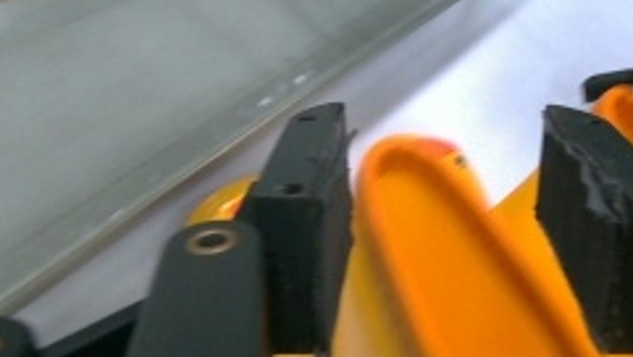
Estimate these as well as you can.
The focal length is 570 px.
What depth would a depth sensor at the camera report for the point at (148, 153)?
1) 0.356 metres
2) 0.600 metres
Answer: 1
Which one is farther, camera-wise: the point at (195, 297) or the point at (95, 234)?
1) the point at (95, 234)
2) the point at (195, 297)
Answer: 1
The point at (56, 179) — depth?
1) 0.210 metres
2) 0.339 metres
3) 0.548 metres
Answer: 2
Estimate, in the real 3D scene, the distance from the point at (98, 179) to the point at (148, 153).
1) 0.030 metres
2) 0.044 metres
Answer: 1
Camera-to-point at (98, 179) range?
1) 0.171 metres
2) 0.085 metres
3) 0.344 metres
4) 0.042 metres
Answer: 3
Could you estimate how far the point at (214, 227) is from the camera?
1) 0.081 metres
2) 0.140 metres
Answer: 1
